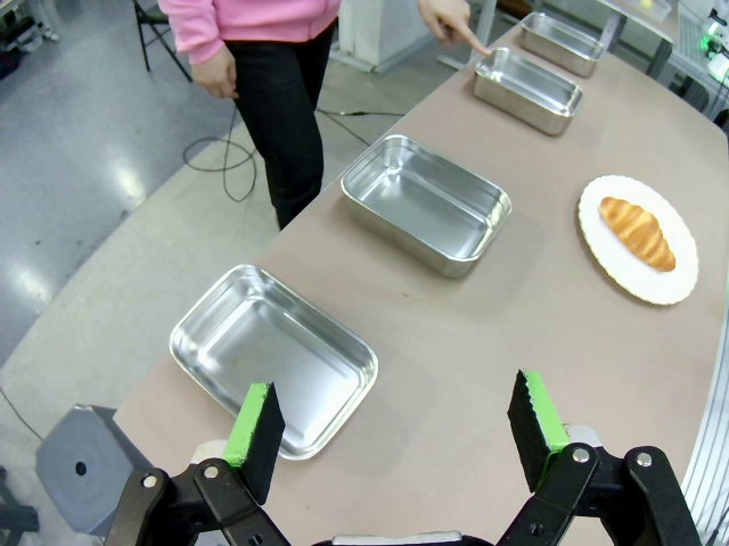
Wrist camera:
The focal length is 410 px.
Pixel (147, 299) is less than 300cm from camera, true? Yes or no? yes
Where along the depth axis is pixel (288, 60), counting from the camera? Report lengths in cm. The camera is 79cm from pixel (288, 60).
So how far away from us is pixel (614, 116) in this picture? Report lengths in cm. It's about 66cm away.
